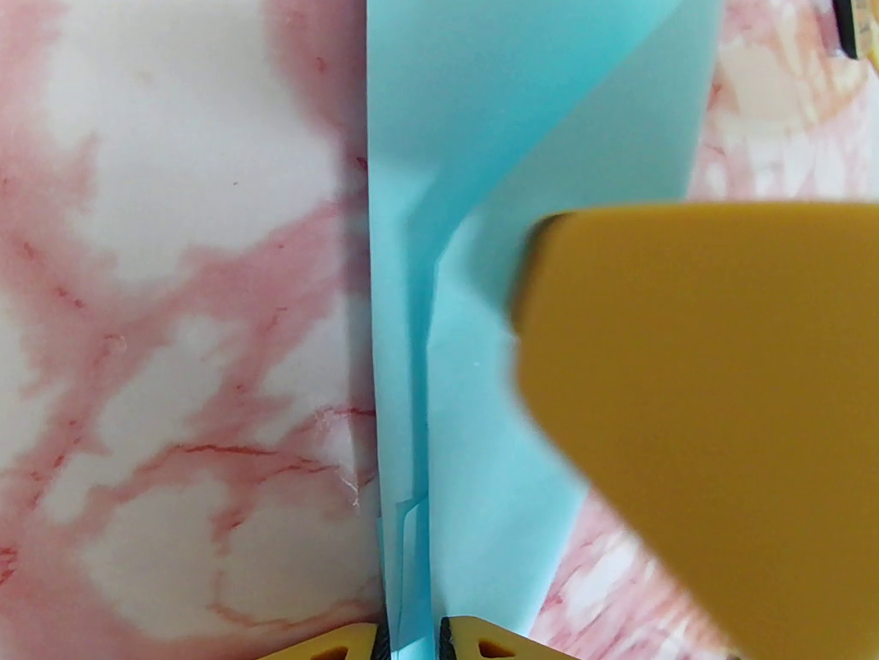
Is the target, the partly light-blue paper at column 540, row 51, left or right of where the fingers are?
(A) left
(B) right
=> B
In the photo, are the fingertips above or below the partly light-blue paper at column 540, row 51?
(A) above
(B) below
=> B
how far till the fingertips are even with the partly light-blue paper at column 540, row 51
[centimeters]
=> 3.3 cm.
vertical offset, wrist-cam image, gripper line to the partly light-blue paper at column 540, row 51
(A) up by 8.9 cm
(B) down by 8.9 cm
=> A
